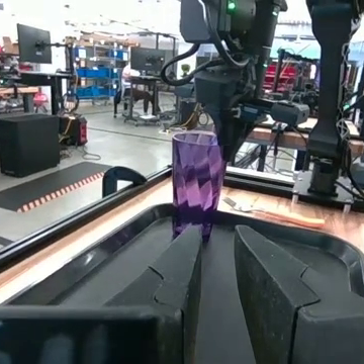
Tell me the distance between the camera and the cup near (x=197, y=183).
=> 484 mm
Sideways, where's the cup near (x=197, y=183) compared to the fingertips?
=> 2 mm left
